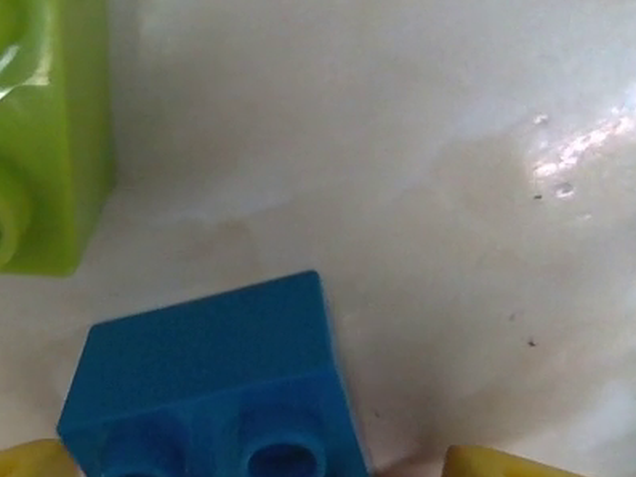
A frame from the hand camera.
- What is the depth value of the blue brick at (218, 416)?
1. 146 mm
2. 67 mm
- 2
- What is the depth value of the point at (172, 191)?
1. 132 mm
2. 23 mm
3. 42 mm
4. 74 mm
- 4
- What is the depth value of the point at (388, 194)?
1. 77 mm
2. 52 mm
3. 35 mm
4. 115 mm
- 1
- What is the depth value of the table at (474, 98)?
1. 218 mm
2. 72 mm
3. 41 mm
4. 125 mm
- 2
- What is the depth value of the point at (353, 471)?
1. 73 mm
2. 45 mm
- 1
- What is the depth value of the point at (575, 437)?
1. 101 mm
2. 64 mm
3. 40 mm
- 1
